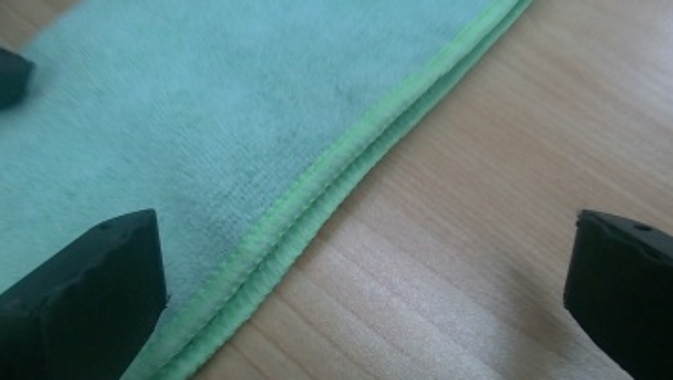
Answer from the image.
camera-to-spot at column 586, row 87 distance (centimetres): 13.4
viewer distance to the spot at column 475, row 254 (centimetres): 11.0
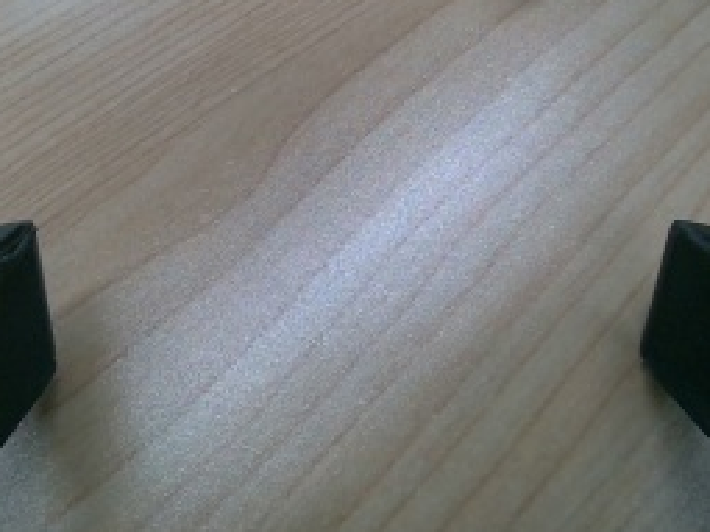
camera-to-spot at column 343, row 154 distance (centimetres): 11.2
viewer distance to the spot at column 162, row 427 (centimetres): 9.2
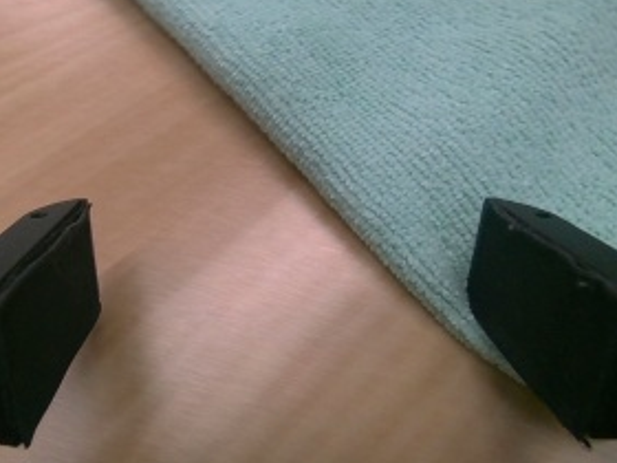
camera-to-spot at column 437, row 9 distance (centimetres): 13.9
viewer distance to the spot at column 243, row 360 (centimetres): 9.9
